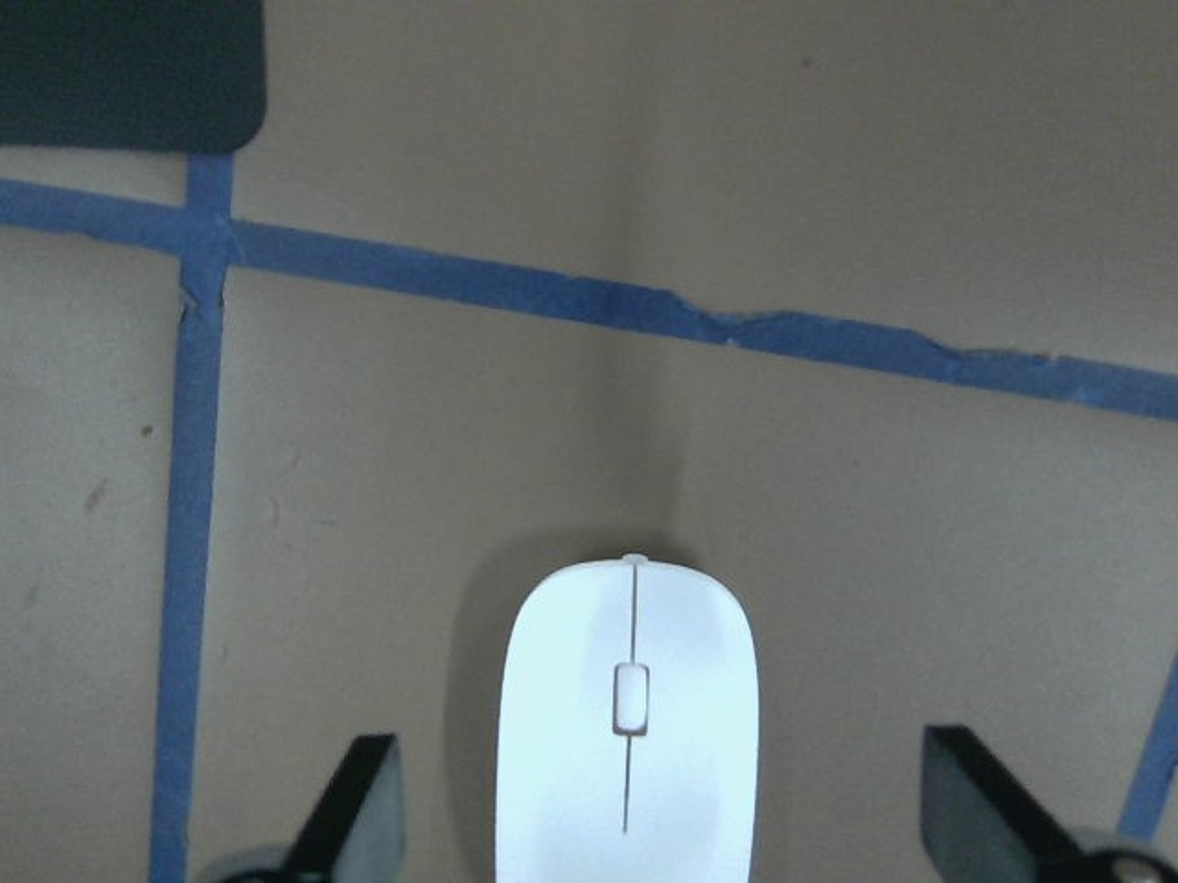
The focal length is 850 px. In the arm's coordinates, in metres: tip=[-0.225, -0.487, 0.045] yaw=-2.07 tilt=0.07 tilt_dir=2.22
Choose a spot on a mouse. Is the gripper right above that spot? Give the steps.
Mouse: pixel (628, 703)
Going straight down, the gripper lands at: (653, 699)
Error right in the image ≈ -0.006 m
Error up in the image ≈ -0.001 m
Image right, in the arm's axes = (cos(yaw), sin(yaw)) = (cos(-2.07), sin(-2.07)) = (-0.479, -0.878)
Image up, in the arm's axes = (-sin(yaw), cos(yaw)) = (0.878, -0.479)
Move = error right * image right + error up * image up = -0.006 * (-0.479, -0.878) + (-0.001) * (0.878, -0.479) = (0.002, 0.006) m
Goal = tip + move = (-0.225, -0.487) + (0.002, 0.006) = (-0.223, -0.481) m
Distance to move = sqrt(0.002^2 + 0.006^2) = 0.006 m
Lined up (within 0.02 m)? 0.006 < 0.02, so yes
